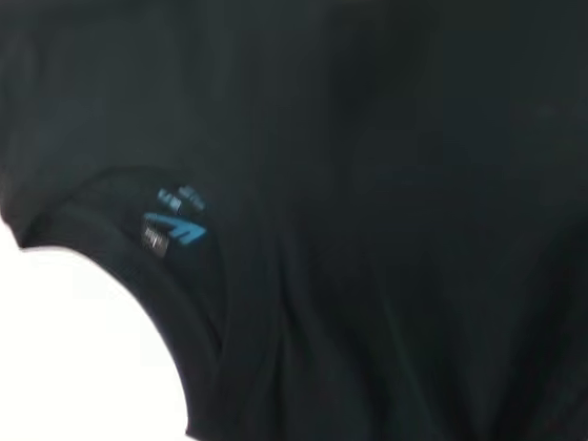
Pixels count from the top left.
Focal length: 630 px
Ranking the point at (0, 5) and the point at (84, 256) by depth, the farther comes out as the point at (0, 5).
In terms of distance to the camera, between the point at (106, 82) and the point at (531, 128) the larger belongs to the point at (106, 82).
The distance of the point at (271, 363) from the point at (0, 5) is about 30 cm.
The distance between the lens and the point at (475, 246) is 25 cm.
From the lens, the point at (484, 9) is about 26 cm away.
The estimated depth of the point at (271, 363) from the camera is 28 cm.
